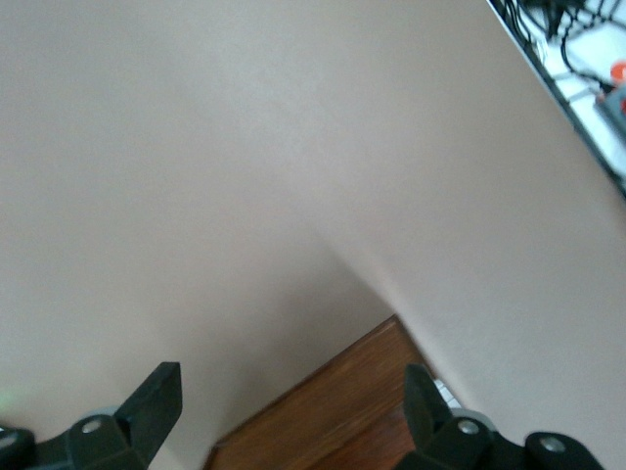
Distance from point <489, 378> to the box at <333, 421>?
about 0.288 meters
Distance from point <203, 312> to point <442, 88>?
about 0.470 meters
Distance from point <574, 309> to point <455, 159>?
about 0.282 meters
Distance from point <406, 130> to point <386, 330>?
about 0.280 meters
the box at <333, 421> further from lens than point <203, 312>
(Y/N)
N
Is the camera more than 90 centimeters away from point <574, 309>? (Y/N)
N
